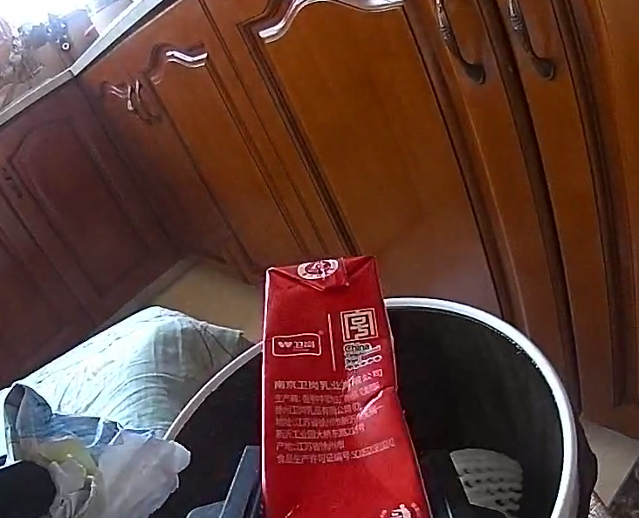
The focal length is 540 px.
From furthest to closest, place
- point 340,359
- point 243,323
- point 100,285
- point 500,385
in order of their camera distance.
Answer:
point 100,285 > point 243,323 > point 500,385 > point 340,359

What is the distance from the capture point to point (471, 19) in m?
0.425

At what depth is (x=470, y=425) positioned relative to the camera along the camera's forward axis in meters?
0.282

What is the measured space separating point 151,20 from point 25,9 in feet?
4.239

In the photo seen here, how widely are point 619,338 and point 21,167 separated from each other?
1508mm

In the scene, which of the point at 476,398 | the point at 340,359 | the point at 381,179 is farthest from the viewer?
the point at 381,179

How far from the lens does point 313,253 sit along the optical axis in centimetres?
97.0

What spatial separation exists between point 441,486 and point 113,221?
162.1 cm

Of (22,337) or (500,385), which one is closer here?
(500,385)

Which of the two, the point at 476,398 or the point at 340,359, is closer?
the point at 340,359

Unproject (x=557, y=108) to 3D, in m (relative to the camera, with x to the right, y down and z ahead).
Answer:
(0.204, -0.136, 0.424)

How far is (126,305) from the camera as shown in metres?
1.638

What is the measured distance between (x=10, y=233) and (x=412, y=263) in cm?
121.3

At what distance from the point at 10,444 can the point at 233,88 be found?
0.754m

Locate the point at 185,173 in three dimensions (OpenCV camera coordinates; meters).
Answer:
(-0.309, -0.203, 1.213)

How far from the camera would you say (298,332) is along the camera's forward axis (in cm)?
12.9

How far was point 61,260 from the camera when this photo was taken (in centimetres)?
149.1

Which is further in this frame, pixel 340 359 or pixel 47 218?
pixel 47 218

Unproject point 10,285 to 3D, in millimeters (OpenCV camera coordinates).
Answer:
(-917, 54, 1406)

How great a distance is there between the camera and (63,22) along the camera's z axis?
1643 mm

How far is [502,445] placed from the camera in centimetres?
26.9

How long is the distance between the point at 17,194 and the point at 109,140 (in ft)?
1.044

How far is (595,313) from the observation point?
1.741 ft
